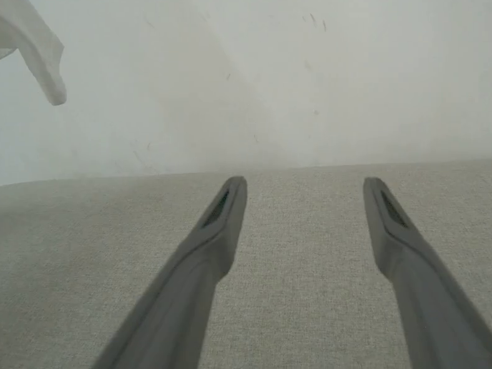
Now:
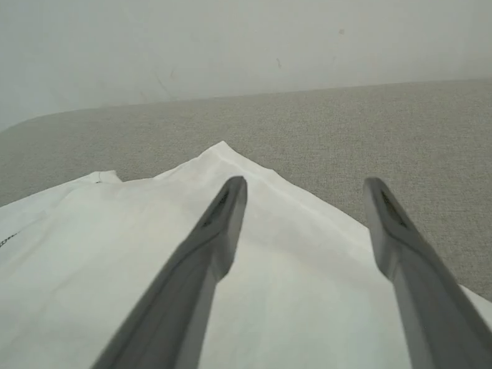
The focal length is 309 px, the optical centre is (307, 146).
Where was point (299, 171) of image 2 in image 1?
[265, 268]
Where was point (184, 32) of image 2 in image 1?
[164, 108]
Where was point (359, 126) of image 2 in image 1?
[329, 215]
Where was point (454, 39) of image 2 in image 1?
[422, 122]
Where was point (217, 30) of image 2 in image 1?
[197, 107]
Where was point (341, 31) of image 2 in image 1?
[316, 112]
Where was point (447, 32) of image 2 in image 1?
[415, 116]
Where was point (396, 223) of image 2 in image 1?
on the gripper
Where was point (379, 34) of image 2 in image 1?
[352, 116]
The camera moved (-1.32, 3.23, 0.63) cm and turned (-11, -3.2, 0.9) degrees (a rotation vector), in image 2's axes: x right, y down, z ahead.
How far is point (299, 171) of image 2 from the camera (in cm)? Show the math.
Match in image 1: (265, 268)
Lens distortion: small
With the camera's turn undone = (265, 268) rotated by (11, 3.2, -0.9) degrees = (286, 203)
Shift in y = 203 - 171 = 32 px
Pixels from centre = 203 - 146 = 57 px
Depth = (focal length * move down - pixels from centre * move ahead) / shift = (309 * 3.23 - 57 * 0.63) / 32 = (998.07 - 35.91) / 32 = 962.16 / 32 = 30.1 cm
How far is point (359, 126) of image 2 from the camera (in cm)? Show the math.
Match in image 1: (329, 215)
Lens distortion: small
With the camera's turn undone = (329, 215) rotated by (11, 3.2, -0.9) degrees = (346, 154)
Shift in y = 154 - 126 = 28 px
Pixels from centre = 154 - 146 = 8 px
Depth = (focal length * move down - pixels from centre * move ahead) / shift = (309 * 3.23 - 8 * 0.63) / 28 = (998.07 - 5.04) / 28 = 993.03 / 28 = 35.5 cm
